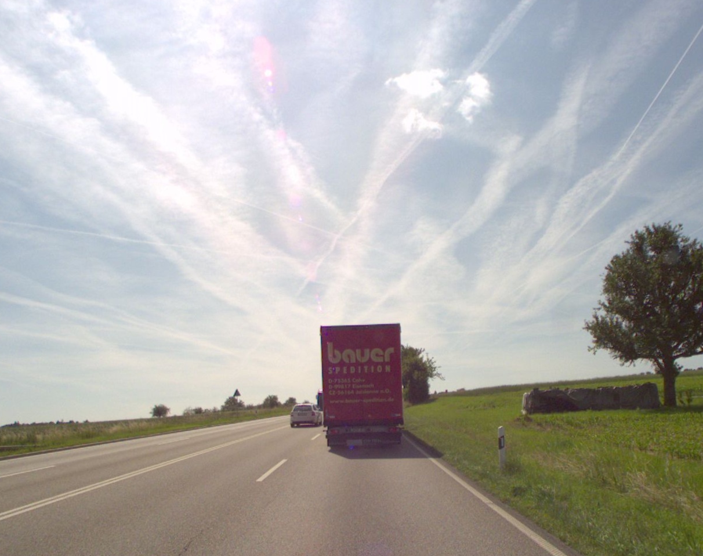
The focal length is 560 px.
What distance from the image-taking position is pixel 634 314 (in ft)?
120

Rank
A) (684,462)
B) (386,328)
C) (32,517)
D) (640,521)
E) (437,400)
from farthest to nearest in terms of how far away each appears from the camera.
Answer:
1. (437,400)
2. (386,328)
3. (684,462)
4. (32,517)
5. (640,521)

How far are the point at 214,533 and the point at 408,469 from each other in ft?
20.9

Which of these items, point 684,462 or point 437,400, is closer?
point 684,462

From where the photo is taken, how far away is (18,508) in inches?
316

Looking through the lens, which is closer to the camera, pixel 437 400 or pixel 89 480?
pixel 89 480

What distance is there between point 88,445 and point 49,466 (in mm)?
8814

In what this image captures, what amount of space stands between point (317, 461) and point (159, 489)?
5065mm

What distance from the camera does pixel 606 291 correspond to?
125 feet

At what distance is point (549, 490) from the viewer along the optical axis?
749 centimetres

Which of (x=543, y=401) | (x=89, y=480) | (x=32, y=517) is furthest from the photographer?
(x=543, y=401)

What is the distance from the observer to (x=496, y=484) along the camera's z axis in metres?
9.13

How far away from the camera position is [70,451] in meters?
20.2

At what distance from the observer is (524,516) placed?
22.4 feet

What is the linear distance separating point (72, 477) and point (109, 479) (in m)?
1.47

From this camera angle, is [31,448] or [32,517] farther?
[31,448]

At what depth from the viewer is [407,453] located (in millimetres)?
15492

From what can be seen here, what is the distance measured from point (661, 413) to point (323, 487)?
28844 millimetres

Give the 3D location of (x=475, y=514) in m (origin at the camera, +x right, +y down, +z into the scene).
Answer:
(1.63, 3.04, 6.96)

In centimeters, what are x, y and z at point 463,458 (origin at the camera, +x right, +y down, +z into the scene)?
(265, 420, 1280)

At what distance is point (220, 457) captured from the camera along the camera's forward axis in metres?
15.3

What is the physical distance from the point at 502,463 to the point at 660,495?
3623mm

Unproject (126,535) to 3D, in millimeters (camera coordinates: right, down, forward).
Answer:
(-2632, 2932, 6019)
